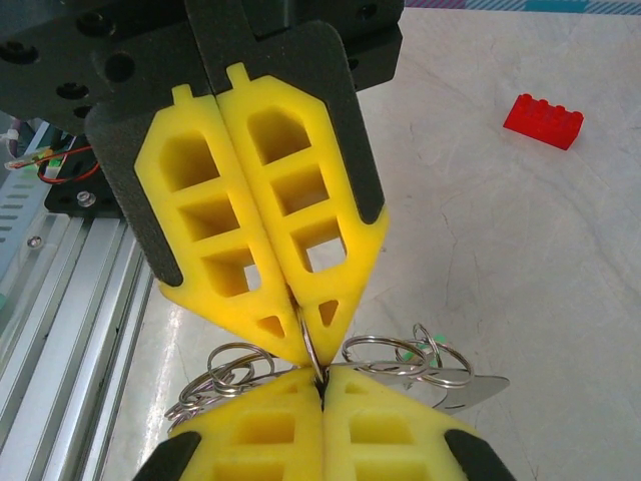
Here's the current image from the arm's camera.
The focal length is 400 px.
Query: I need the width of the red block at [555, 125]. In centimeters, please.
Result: 3.3 cm
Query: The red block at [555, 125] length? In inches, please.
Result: 2.5 in
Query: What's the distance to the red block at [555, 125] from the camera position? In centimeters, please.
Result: 36.7 cm
